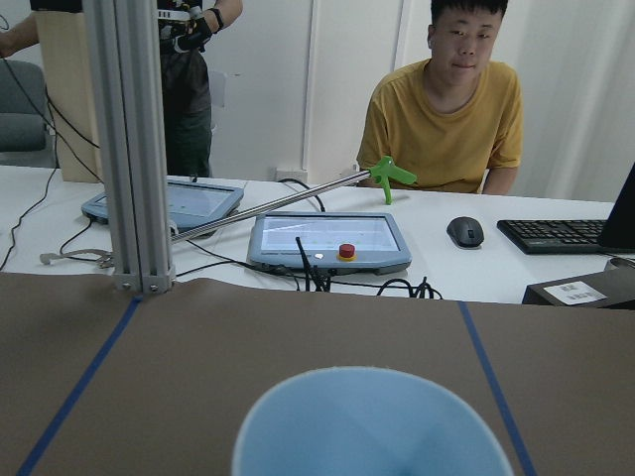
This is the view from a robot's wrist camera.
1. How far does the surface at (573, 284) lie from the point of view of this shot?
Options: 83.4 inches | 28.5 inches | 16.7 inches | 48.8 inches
28.5 inches
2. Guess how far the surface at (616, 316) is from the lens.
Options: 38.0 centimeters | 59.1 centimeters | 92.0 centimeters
59.1 centimeters
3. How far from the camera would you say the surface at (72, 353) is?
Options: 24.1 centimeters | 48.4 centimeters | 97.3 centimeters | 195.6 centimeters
48.4 centimeters
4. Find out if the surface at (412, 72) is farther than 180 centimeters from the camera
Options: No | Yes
No
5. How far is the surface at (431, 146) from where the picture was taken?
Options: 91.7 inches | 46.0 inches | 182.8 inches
46.0 inches
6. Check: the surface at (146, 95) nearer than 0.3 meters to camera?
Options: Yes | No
No
